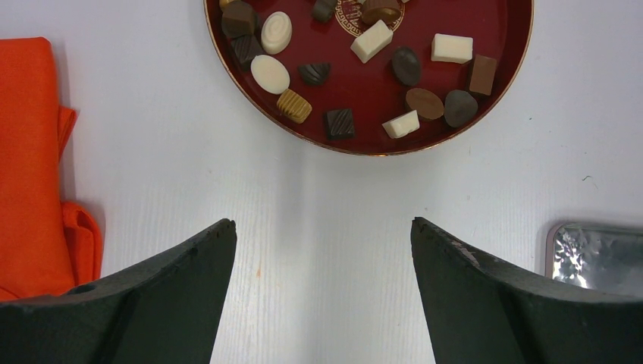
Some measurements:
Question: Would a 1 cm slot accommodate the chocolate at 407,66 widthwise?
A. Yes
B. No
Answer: B. No

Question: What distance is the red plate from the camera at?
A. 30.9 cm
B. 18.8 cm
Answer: A. 30.9 cm

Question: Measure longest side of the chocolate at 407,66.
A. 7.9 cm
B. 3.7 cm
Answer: B. 3.7 cm

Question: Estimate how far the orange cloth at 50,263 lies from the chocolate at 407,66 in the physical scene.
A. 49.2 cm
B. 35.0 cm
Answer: B. 35.0 cm

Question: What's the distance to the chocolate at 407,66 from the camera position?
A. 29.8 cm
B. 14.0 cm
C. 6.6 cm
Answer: A. 29.8 cm

